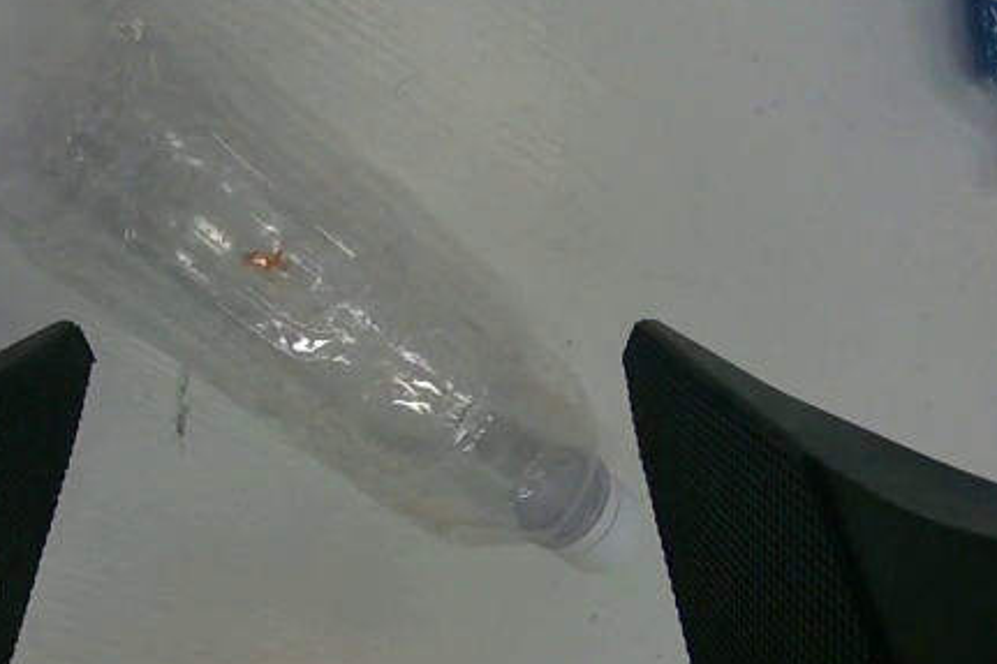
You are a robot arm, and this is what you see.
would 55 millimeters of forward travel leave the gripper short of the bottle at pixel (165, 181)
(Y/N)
Y
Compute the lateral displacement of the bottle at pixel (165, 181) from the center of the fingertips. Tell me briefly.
52 millimeters to the left.
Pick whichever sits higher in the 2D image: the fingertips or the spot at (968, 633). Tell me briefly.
In the 2D image, the fingertips appear higher than the spot at (968, 633).
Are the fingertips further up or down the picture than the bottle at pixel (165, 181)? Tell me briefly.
In the picture, the fingertips appear further down.
